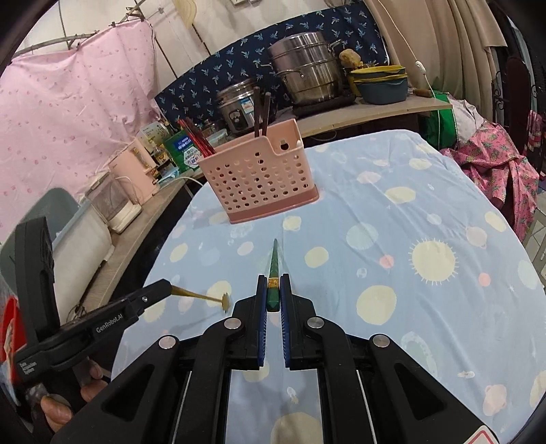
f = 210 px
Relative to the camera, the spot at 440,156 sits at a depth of 12.8 in.
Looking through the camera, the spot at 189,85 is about 39.9 in away.
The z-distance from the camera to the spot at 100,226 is 18.6 in.
